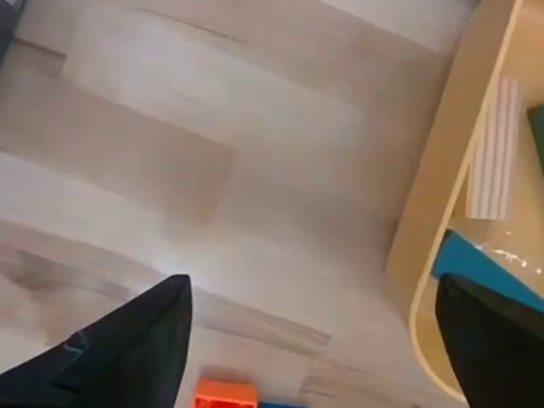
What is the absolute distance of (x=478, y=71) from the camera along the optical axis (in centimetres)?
18.6

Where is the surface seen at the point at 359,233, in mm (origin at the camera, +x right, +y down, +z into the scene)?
(48, 16, 248)

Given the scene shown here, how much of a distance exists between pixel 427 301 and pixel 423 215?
0.068 m

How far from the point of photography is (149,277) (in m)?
0.242

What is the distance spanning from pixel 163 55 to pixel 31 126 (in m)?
0.076

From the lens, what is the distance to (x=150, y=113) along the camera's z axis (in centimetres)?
23.9

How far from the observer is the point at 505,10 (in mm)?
176

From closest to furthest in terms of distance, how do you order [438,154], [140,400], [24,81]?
[140,400] → [438,154] → [24,81]

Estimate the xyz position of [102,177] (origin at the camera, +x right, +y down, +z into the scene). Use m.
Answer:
(-0.087, -0.014, 0.239)

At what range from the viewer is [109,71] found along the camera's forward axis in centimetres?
23.7

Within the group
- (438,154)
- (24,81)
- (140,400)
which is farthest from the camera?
(24,81)

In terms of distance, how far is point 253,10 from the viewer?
24.0 cm

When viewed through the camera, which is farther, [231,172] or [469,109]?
[231,172]

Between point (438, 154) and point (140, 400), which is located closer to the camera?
point (140, 400)

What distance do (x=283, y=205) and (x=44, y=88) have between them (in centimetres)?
13.5

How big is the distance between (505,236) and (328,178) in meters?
0.104

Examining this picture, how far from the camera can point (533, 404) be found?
0.233ft

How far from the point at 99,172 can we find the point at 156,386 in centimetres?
17.8

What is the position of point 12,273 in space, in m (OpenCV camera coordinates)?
(-0.134, 0.036, 0.238)

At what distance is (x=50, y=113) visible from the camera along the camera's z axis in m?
0.236

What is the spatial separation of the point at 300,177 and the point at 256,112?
0.041m

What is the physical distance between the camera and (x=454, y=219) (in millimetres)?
247

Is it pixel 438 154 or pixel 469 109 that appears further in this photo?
pixel 438 154
